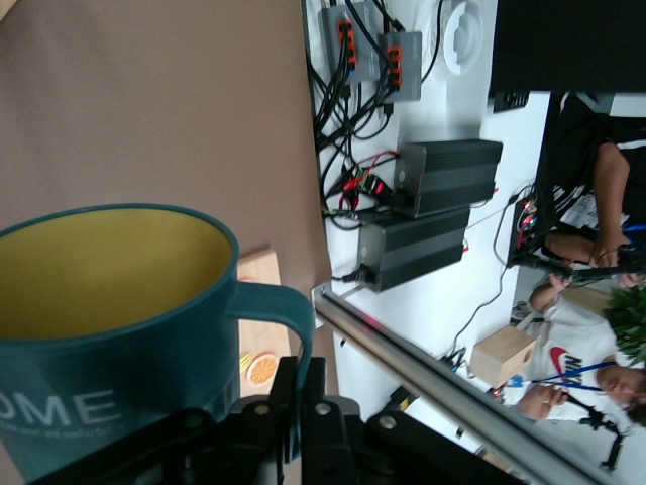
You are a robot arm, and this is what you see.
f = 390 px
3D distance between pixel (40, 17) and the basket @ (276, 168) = no basket in view
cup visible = yes
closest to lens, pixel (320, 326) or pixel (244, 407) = pixel (244, 407)
